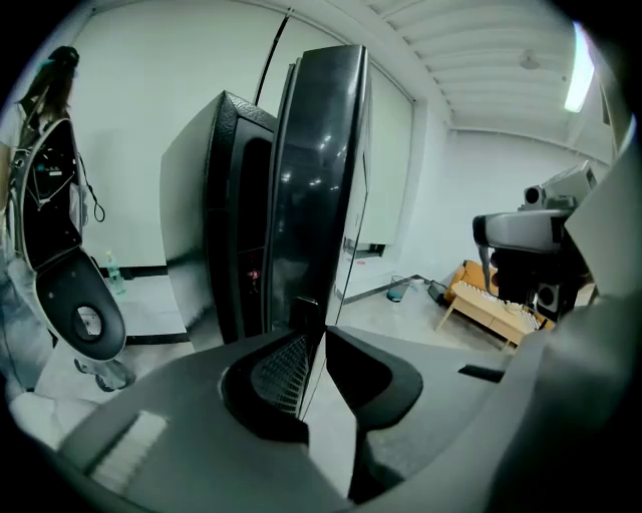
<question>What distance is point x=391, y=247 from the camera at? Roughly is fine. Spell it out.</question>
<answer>One hundred ninety centimetres.</answer>
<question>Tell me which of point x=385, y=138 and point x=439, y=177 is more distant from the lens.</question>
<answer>Point x=439, y=177.</answer>
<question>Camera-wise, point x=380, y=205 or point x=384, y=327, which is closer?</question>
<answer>Point x=384, y=327.</answer>
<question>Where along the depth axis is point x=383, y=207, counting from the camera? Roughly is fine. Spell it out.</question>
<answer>One hundred fifty-six centimetres.</answer>
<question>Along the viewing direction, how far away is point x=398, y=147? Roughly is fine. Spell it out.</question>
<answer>One hundred thirty-eight centimetres.</answer>
